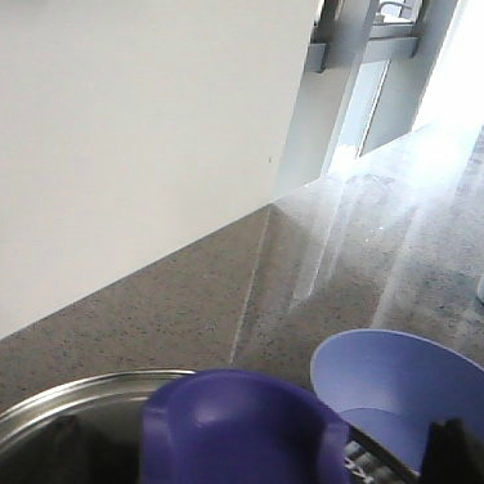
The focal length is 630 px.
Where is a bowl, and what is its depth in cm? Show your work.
Pixel: (242, 473)
Endpoints: (140, 469), (345, 469)
Span in pixels = 345 - 140 = 205 px
Actual span ~ 5.1 cm
Depth = focal length * actual span / span in pixels = 630 * 5.1 / 205 = 15.7 cm
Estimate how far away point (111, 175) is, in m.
0.50
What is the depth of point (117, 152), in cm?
49.7
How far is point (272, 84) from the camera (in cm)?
69.0
